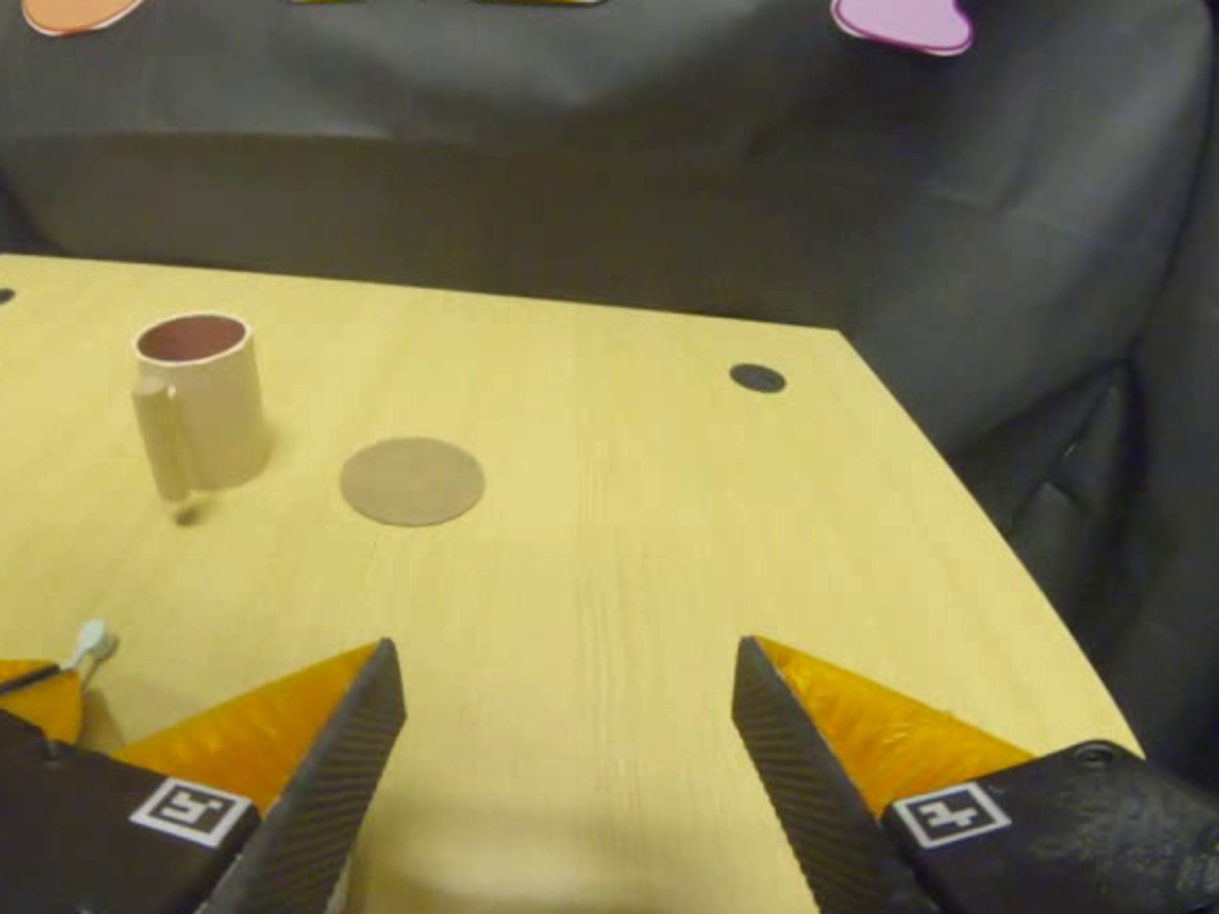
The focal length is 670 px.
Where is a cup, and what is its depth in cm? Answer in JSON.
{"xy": [201, 369], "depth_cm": 33.7}
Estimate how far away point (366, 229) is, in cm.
66.6
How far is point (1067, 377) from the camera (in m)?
0.68
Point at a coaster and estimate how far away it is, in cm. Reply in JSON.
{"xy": [415, 480], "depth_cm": 41.4}
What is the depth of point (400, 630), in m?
0.30
